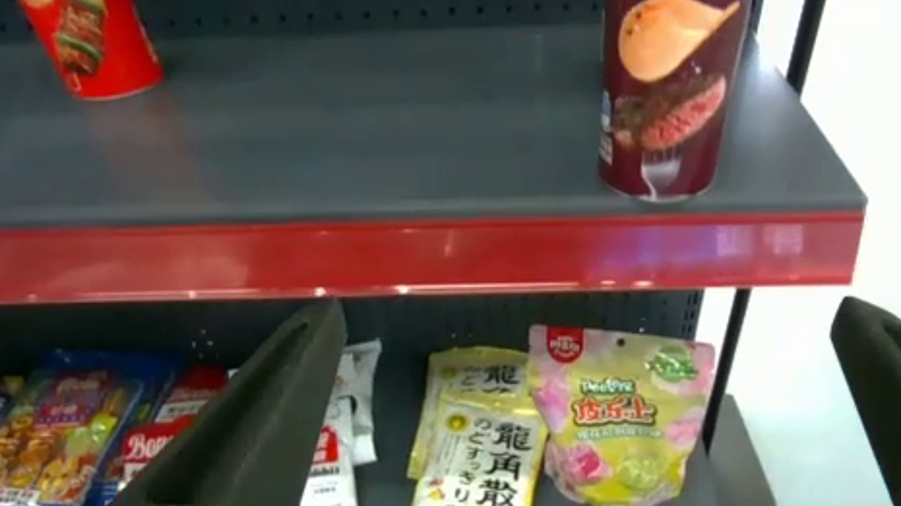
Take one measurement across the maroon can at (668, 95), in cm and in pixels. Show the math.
Physical size: about 6.0 cm
Edges: (603, 93), (725, 97)
Apparent size = sqrt((725 - 603)^2 + (97 - 93)^2) = 122 px
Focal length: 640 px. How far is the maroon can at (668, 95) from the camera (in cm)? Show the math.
Depth = focal length * physical size / apparent size = 640 * 6.0 / 122 = 31.5 cm
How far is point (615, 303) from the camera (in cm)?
79.8
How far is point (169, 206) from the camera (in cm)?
35.7
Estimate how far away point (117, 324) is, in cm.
79.6
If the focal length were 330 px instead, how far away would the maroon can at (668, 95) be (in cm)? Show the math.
Depth = focal length * physical size / apparent size = 330 * 6.0 / 122 = 16.2 cm
